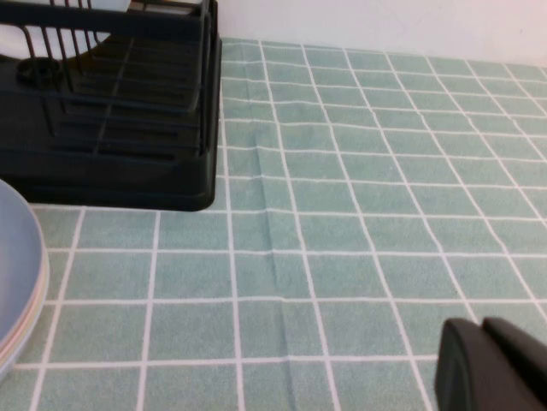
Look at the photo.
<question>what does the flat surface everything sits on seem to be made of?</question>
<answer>ceramic tiles with grout</answer>
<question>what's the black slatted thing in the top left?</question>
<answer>a dish rack</answer>
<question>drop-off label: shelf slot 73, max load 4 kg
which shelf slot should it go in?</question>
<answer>slot 73</answer>
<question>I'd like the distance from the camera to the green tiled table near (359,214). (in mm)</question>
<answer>395</answer>
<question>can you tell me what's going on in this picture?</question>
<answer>a black dish rack and a pale round dish sit on a green tiled surface, with part of a dark gripper showing at the bottom right.</answer>
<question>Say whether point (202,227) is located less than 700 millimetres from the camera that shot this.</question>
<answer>yes</answer>
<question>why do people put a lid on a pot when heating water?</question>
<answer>it keeps the heat in so the water boils faster.</answer>
